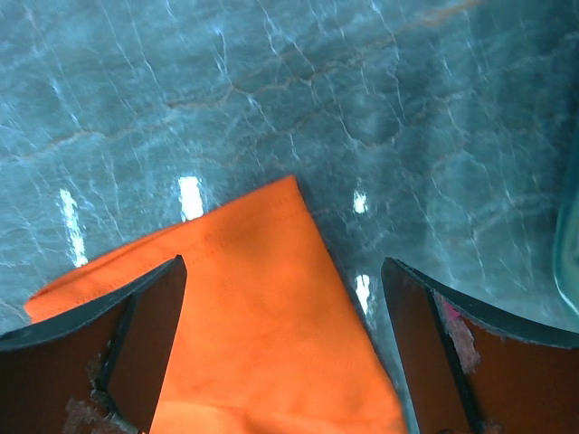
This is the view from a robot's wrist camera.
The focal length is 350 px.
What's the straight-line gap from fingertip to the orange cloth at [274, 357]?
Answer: 6.5 centimeters
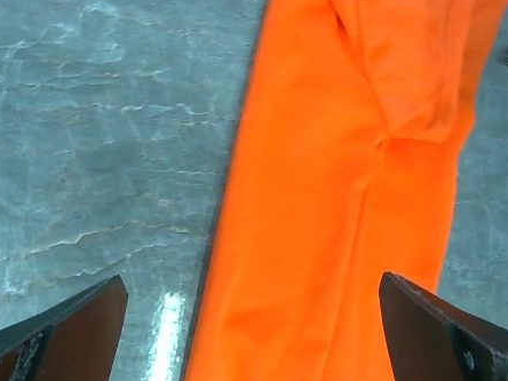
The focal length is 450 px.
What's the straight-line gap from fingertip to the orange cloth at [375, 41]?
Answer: 27.9 centimeters
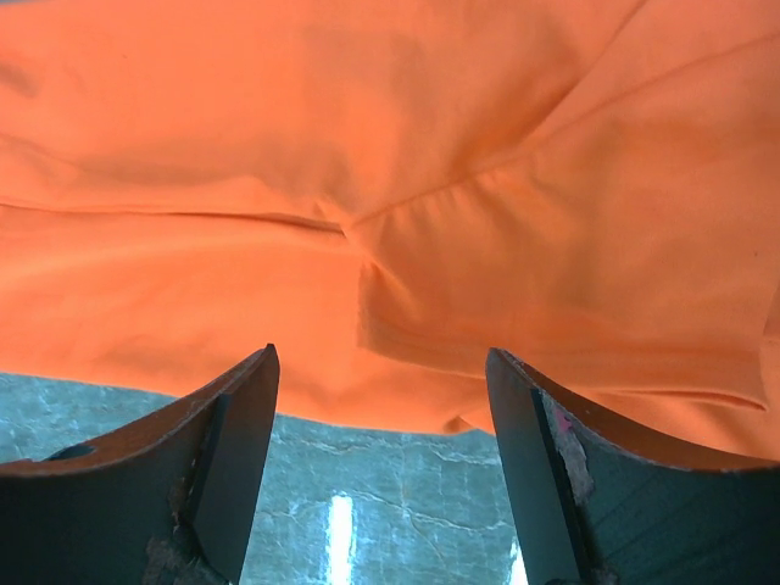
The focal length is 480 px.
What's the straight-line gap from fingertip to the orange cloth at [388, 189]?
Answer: 7.4 centimeters
